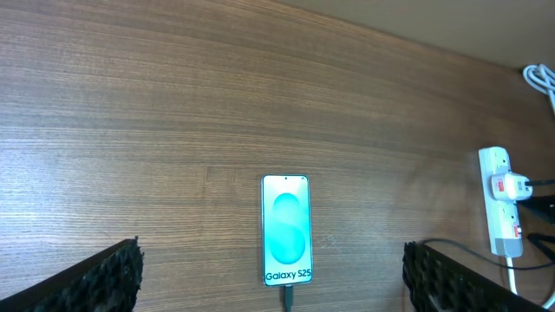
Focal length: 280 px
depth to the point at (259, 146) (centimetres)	40.3
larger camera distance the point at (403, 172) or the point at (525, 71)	point at (525, 71)
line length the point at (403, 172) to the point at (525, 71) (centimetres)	47.8
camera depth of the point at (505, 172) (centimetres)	53.1
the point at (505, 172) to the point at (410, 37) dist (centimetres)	31.8
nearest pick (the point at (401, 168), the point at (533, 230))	point at (401, 168)
